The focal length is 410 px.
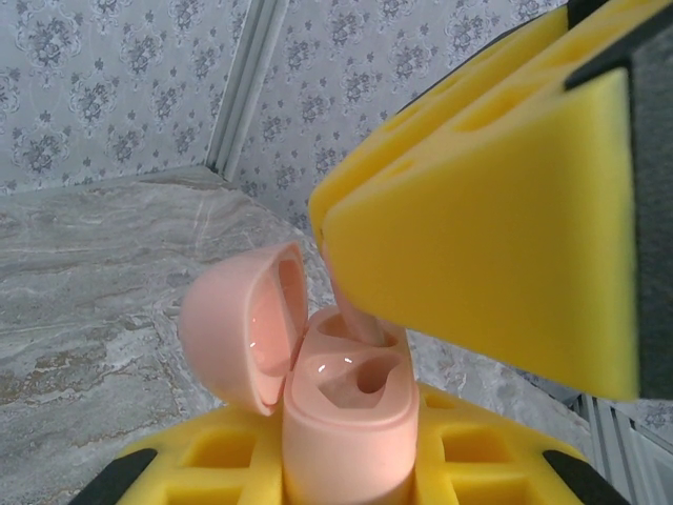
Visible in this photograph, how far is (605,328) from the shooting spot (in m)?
0.037

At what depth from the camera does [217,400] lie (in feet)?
1.167

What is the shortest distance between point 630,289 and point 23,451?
34.7cm

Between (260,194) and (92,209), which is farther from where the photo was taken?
(260,194)

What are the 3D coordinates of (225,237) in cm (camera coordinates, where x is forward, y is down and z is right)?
(56.6, -2.1, -14.9)

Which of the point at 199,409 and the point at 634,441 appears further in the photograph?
the point at 634,441

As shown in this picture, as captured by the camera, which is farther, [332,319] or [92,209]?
[92,209]

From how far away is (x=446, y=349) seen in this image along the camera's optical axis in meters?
0.564

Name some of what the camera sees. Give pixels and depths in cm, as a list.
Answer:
- lid (244, 329): 6.2 cm
- pink charging case (347, 416): 6.0 cm

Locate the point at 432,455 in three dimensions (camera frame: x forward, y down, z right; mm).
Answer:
(65, 32, 16)

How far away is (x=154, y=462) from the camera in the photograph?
0.207 ft

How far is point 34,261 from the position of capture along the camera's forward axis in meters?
0.393

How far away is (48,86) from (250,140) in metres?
0.346

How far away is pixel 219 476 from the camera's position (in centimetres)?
6.1

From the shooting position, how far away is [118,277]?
1.385ft

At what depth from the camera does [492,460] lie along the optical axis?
7.0cm

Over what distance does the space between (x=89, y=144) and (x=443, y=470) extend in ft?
1.983

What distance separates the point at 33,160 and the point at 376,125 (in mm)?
460
